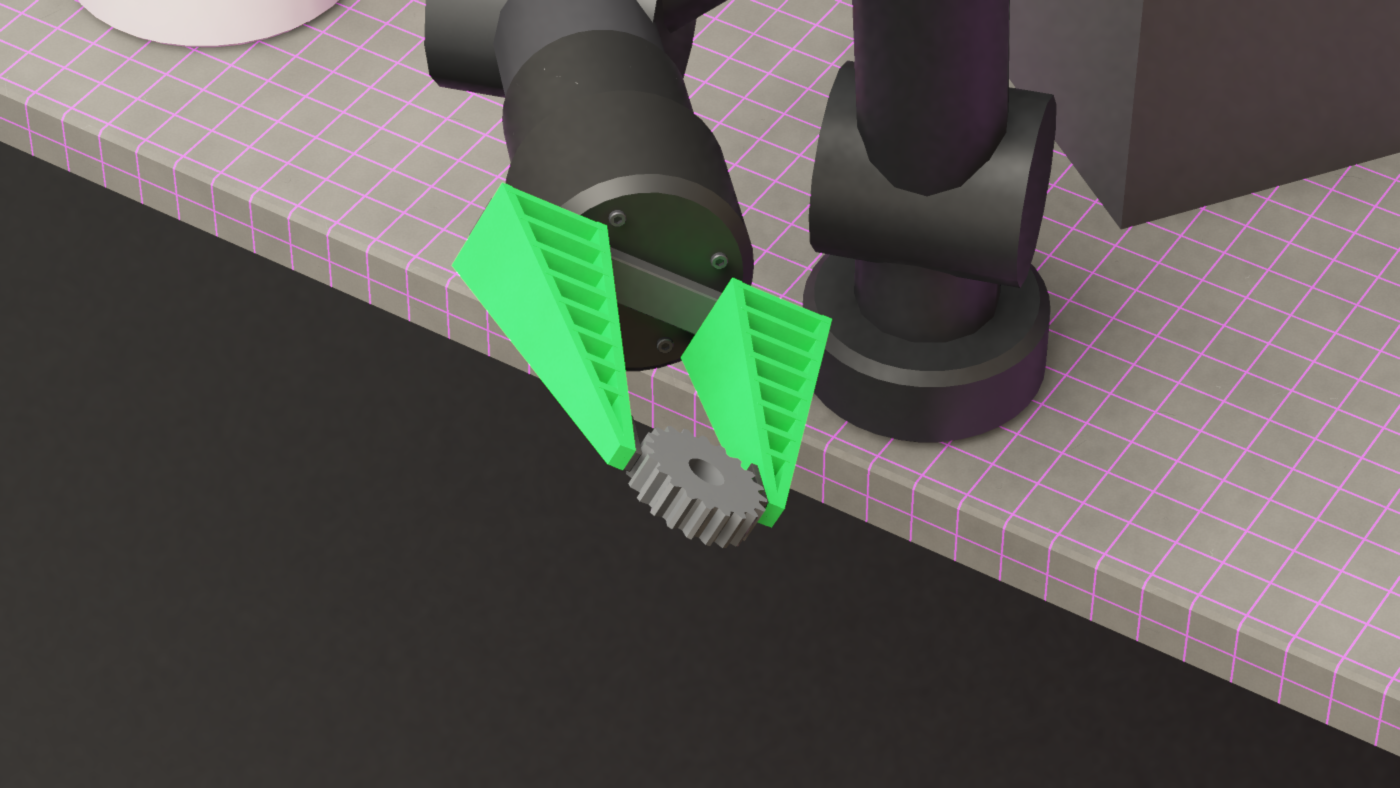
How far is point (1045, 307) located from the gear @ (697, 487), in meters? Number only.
0.4

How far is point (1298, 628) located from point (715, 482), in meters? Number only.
0.4

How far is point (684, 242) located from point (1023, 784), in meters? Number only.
1.4

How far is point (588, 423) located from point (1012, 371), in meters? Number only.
0.4

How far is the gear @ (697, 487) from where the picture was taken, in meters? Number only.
1.1

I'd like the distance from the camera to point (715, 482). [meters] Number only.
1.1

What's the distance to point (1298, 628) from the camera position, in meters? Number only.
1.4

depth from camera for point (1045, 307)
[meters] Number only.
1.4

